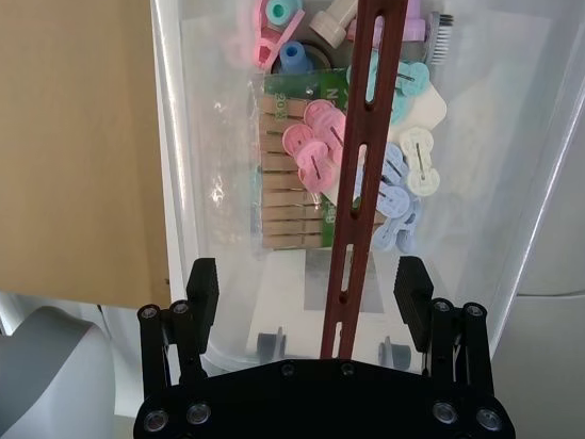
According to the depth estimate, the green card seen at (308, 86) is 32.3 centimetres from the camera.
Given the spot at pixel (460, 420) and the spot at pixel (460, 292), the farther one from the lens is the spot at pixel (460, 292).
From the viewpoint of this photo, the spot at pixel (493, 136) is 35.5 centimetres away.
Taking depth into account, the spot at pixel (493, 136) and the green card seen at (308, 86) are 16.2 centimetres apart.
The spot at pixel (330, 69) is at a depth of 32.1 centimetres.
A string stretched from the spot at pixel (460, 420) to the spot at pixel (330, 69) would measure 27.1 centimetres.
